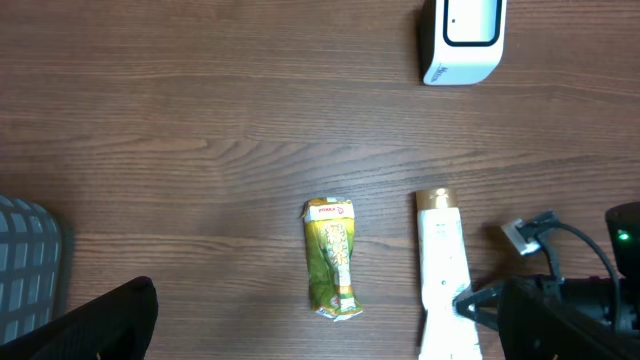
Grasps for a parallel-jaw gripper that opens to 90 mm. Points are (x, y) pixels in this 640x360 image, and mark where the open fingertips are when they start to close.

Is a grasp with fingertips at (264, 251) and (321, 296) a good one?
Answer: No

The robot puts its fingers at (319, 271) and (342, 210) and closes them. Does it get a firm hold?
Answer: No

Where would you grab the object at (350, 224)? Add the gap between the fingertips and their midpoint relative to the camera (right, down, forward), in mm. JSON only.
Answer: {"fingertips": [[301, 244], [360, 238]], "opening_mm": 71, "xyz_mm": [11, 71, 386]}

